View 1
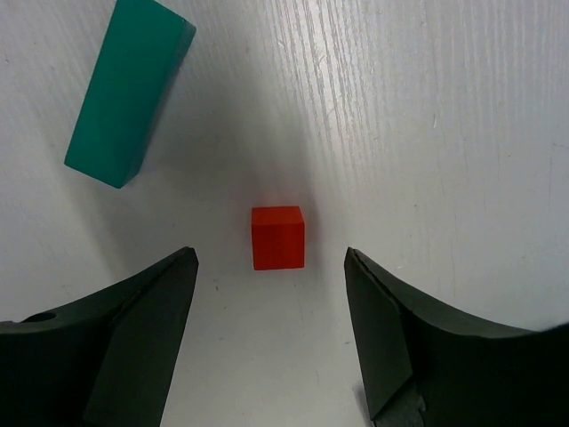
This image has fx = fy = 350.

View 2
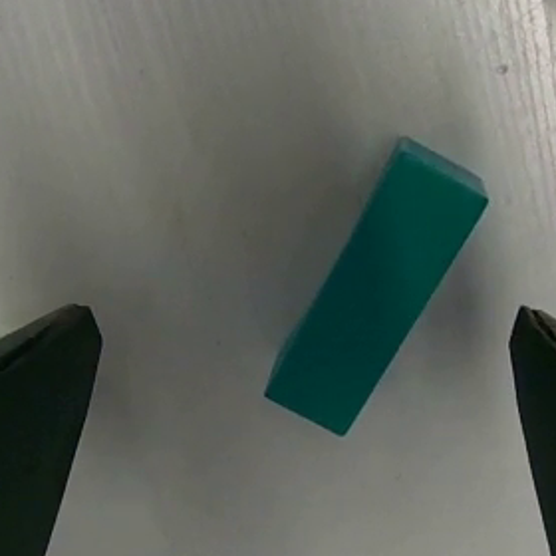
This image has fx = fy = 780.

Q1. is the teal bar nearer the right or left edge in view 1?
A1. Left.

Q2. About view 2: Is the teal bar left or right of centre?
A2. Right.

